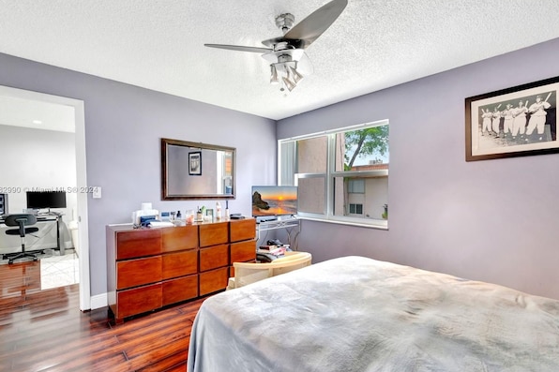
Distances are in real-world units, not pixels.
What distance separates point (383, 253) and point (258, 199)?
1.87 metres

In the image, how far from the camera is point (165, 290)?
8.95 feet

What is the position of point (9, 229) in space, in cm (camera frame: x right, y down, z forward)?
(-504, 81, 475)

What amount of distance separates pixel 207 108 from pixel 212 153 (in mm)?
639

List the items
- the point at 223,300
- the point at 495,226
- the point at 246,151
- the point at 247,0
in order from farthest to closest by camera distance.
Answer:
the point at 246,151, the point at 495,226, the point at 247,0, the point at 223,300

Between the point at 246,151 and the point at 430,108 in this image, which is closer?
the point at 430,108

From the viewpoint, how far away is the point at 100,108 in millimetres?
2821

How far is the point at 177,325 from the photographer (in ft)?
7.96

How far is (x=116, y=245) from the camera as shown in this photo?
2.44m

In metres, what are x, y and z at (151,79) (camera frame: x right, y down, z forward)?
(-1.42, -1.18, 2.86)

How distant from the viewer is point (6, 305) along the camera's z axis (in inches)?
108

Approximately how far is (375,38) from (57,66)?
3.02 m

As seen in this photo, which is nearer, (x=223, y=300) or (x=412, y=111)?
(x=223, y=300)

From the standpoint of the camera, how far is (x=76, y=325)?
7.88ft

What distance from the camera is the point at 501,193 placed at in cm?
235

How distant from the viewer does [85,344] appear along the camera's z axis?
6.91 feet

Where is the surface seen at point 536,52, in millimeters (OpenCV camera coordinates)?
(2145, -1117, 2186)

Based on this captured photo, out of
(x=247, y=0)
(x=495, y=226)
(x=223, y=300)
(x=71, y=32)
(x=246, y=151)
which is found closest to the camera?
(x=223, y=300)

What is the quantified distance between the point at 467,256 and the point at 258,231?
2.44m

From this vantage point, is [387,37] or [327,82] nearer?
[387,37]

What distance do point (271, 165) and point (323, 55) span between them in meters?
2.40

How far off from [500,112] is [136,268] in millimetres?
3735

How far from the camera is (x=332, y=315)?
123 centimetres
